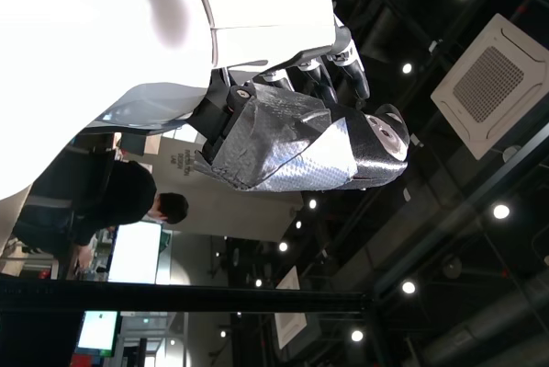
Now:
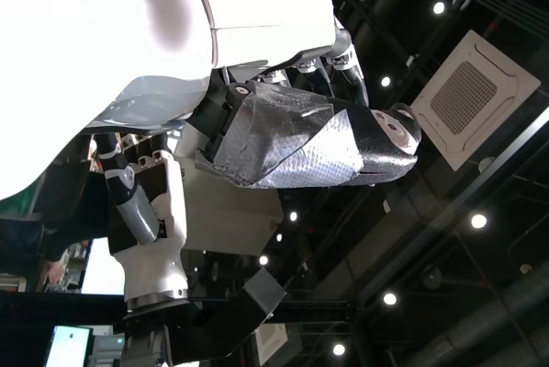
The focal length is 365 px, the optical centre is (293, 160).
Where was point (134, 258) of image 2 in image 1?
moved
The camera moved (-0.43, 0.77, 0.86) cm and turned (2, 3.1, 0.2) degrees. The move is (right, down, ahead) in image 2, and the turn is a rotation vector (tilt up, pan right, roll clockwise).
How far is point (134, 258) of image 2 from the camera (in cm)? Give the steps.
In image 1: it moved, so can't triangulate
Depth by eye ≈ 26.9 cm
